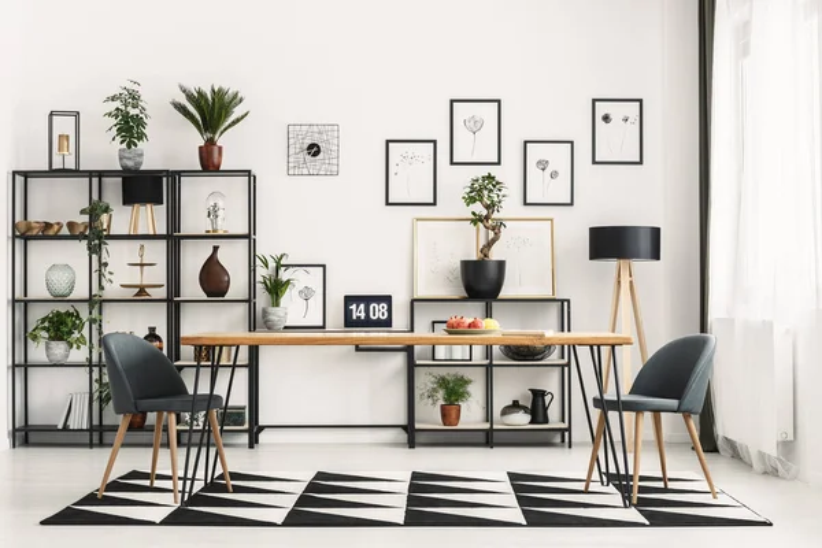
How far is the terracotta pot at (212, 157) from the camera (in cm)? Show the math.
Endpoints: (210, 143), (210, 170)
True size ≈ 18.0 cm
Apparent size = 170 − 143 = 27 px
Focal length ≈ 930 px
Depth = focal length × true size / apparent size = 930 × 18.0 / 27 = 620.0 cm
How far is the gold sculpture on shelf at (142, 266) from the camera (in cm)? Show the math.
Endpoints: (138, 247), (164, 285)
True size ≈ 31.2 cm
Apparent size = √((164 − 138)² + (285 − 247)²) = 46 px
Depth = focal length × true size / apparent size = 930 × 31.2 / 46 = 630.8 cm
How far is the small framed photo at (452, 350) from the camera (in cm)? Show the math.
Endpoints: (444, 319), (444, 361)
True size ≈ 28.0 cm
Apparent size = 361 − 319 = 42 px
Depth = focal length × true size / apparent size = 930 × 28.0 / 42 = 620.0 cm
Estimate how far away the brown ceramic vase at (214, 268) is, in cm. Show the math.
Endpoints: (215, 245), (215, 297)
True size ≈ 35.3 cm
Apparent size = 297 − 245 = 52 px
Depth = focal length × true size / apparent size = 930 × 35.3 / 52 = 631.3 cm
